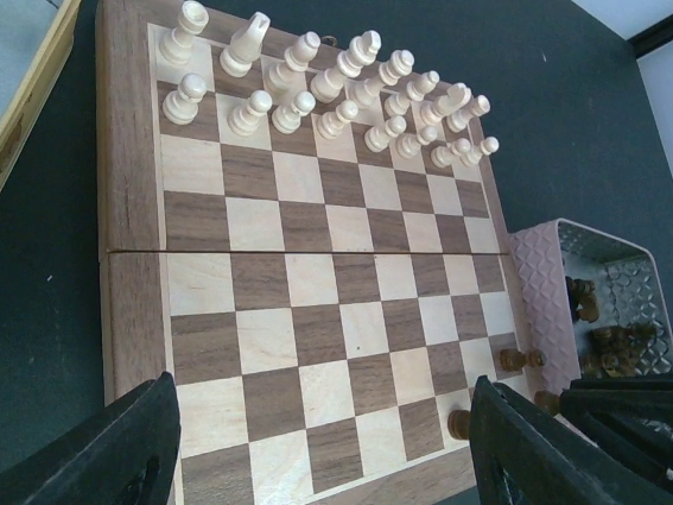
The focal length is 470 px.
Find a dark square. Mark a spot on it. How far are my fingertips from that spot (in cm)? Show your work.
Where the fingertips would meet: at (326, 407), depth ≈ 9.6 cm
Dark square: at (272, 391), depth ≈ 22.1 cm
Ahead = object depth - fingertip depth = 22.1 - 9.6 = 12.5 cm
Right of the fingertips ≈ -2.5 cm
Down from the fingertips ≈ 3.6 cm
Straight-line distance = √(ahead² + right² + down²) = √(12.5² + (-2.5)² + 3.6²) = 13.2 cm
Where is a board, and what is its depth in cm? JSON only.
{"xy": [319, 286], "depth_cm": 25.2}
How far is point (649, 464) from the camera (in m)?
0.25
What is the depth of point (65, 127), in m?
0.22
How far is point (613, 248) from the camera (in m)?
0.44
